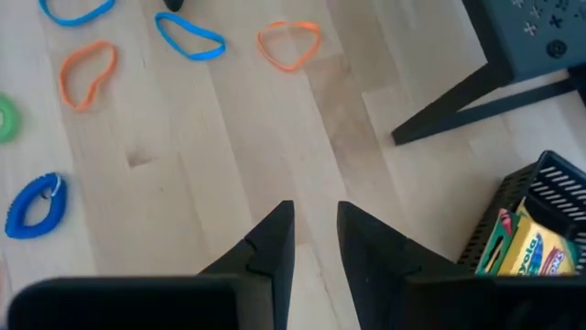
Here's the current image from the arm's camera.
Relative to where the hand is now, is the basket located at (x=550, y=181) left or right? Tell me briefly.
Right, I think.
Teleop check — nudging the hand 0.3 m forward, would it still be short of the basket?
no
